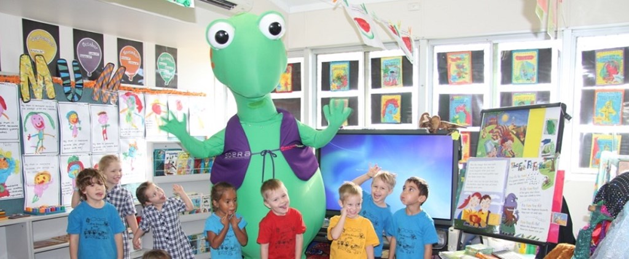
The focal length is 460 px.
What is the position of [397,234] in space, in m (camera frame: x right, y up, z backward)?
(0.45, -0.57, -2.52)

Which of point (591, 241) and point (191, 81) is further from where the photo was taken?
point (191, 81)

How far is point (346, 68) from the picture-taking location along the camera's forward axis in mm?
4383

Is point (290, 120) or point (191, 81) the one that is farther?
point (191, 81)

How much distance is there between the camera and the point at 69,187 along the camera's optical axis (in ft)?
10.2

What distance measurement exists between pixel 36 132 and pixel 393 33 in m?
2.54

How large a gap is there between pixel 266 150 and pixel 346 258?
0.69 m

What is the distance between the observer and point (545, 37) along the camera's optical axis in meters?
3.62

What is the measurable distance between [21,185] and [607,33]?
4.16 m

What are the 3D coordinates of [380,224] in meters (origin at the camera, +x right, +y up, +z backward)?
(0.38, -0.55, -2.67)

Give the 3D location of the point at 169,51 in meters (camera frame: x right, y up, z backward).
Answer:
(-1.24, 0.66, -3.95)

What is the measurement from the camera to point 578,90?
11.6ft

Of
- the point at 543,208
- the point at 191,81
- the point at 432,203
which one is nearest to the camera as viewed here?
the point at 543,208

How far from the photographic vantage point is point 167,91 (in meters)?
3.91

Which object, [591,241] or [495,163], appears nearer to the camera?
[591,241]

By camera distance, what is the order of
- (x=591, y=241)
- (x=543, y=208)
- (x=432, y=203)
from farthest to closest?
(x=432, y=203) > (x=543, y=208) > (x=591, y=241)

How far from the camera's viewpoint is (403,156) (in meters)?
3.14

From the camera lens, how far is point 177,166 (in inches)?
135

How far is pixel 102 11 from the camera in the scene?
2.81 metres

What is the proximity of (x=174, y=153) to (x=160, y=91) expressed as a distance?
2.25 feet

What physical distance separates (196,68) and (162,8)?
131cm

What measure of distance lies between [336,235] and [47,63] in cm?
222

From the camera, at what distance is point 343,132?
3.32 metres
